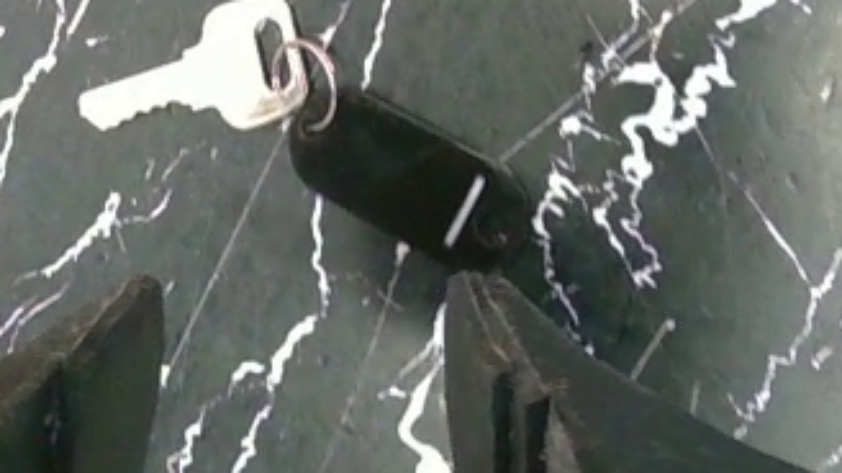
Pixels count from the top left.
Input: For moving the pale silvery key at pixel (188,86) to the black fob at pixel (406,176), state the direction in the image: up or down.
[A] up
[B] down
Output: B
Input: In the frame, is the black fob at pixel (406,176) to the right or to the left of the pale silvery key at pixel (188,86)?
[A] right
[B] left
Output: A
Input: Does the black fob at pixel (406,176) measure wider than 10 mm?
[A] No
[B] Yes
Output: B
